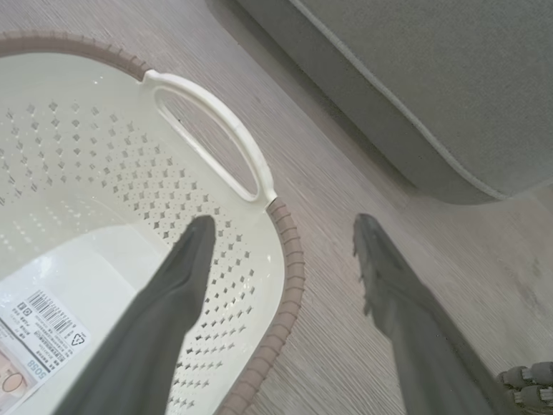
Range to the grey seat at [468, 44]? Around 0.318 m
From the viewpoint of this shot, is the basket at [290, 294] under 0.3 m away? Yes
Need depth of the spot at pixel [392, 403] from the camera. Around 0.371 m
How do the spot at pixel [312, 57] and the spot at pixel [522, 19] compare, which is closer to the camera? The spot at pixel [522, 19]
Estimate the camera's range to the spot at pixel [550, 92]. Around 0.299 m
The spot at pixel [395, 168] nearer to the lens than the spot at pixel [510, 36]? No
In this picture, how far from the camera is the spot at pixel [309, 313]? Around 0.374 m
